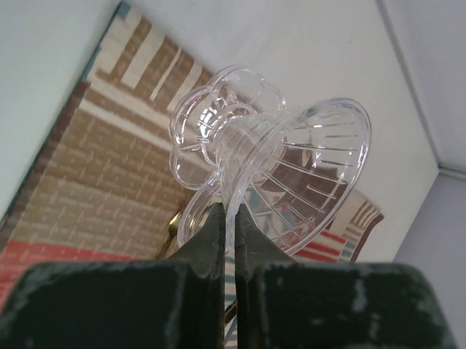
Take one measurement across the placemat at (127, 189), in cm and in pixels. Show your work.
True span ≈ 12.8 cm
Endpoints: (44, 144), (173, 214)
Span in pixels = sqrt((173 - 44)^2 + (214 - 144)^2) = 147 px
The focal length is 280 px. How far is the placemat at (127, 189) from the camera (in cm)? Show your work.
Distance = focal length * true span / span in pixels = 280 * 12.8 / 147 = 24.4 cm
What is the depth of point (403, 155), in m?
0.587
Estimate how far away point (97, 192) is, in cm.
23.5
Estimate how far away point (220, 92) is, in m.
0.266
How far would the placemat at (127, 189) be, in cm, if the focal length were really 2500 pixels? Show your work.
Distance = focal length * true span / span in pixels = 2500 * 12.8 / 147 = 217.7 cm
